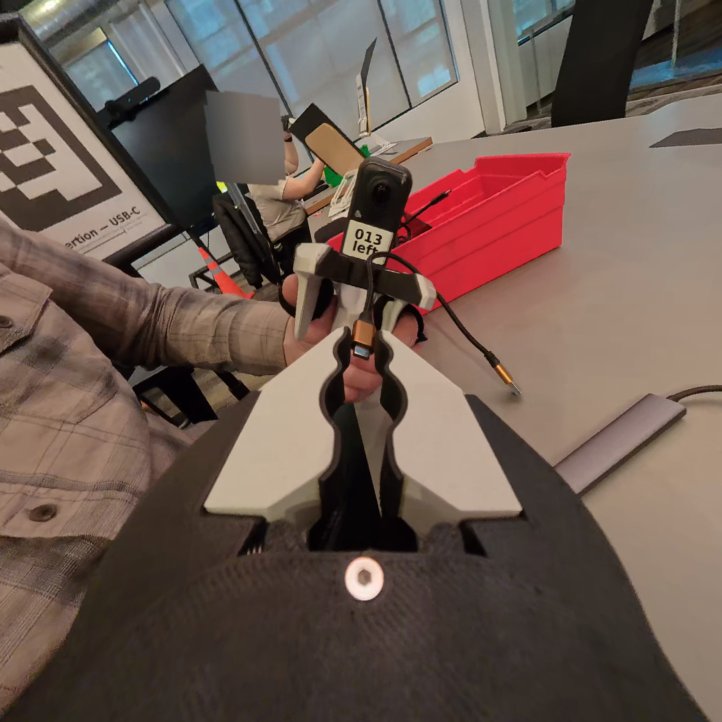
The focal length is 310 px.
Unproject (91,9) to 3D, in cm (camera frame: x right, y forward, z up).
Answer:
(-254.1, 301.2, 330.9)

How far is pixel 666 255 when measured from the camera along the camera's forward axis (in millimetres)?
303

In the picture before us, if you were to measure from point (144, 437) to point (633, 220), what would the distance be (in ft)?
1.851

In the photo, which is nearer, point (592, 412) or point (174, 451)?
point (592, 412)

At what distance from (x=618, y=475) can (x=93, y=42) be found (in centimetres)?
562.7

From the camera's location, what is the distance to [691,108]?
20.98 inches

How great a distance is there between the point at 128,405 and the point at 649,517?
0.383 metres

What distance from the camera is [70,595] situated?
0.597ft

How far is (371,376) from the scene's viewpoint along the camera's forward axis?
0.855ft

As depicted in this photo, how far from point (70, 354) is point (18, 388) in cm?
4.7

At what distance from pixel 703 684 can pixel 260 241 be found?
78.44 inches

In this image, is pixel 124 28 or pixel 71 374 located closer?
pixel 71 374

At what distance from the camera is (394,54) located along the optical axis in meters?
4.099

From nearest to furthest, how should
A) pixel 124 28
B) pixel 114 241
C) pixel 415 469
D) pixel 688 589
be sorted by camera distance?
pixel 415 469
pixel 688 589
pixel 114 241
pixel 124 28

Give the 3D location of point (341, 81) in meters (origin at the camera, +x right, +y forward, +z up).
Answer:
(-0.243, 4.100, 3.613)

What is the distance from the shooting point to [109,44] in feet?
11.365

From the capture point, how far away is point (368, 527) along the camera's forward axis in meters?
0.240

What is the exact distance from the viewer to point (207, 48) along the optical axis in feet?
12.076

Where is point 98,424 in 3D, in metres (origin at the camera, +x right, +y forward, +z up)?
(-0.209, 0.252, -0.051)

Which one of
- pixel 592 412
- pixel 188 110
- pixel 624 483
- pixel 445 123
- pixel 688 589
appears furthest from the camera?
pixel 445 123

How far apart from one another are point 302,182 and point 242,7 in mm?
3559

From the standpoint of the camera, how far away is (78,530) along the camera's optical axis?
0.635ft

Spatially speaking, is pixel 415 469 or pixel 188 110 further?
pixel 188 110
